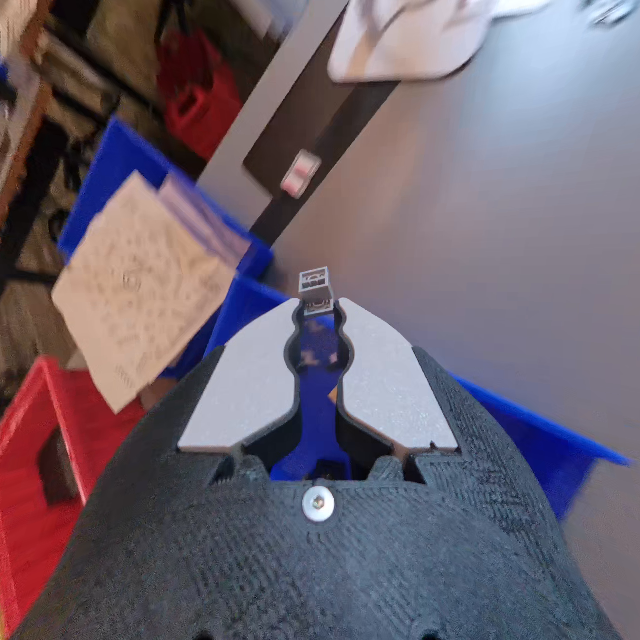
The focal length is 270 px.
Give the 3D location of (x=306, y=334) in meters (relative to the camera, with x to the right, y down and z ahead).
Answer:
(-0.017, 0.017, 0.324)

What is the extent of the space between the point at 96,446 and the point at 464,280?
464 mm

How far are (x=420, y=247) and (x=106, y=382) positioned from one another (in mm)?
379

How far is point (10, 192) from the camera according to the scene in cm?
107.5

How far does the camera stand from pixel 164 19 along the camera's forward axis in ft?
5.190

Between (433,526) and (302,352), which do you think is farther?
(302,352)

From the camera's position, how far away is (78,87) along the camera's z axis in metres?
2.295

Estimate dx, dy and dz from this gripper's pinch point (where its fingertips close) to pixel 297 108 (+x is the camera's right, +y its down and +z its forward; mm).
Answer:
(-29, -270, 209)

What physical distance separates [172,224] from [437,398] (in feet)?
1.136

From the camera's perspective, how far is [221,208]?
0.406 metres

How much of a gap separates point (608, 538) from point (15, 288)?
13.436ft

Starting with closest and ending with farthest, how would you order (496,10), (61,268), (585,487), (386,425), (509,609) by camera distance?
(509,609), (386,425), (585,487), (496,10), (61,268)

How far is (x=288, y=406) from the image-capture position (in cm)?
7.3

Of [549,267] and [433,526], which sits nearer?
[433,526]

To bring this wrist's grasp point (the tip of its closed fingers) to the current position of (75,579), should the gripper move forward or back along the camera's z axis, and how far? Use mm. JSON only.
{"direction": "back", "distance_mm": 101}

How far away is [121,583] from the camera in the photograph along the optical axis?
0.133 ft

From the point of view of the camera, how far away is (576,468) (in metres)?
0.174

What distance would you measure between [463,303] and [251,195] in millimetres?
310

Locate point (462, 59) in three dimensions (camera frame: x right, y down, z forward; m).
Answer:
(0.140, -0.256, 0.263)

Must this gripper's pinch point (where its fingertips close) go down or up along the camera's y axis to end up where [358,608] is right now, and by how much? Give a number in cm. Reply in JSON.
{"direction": "down", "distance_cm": 5.0}

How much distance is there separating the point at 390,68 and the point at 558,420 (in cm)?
38.5

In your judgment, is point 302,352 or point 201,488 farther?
point 302,352

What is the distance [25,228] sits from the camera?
4.090 feet

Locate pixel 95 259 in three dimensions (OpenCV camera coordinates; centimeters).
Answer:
(-28.9, -7.7, 34.5)

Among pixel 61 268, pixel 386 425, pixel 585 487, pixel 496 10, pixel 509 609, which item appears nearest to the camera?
pixel 509 609

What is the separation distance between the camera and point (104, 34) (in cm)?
217.1

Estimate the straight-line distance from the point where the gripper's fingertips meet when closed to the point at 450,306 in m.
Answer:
0.170
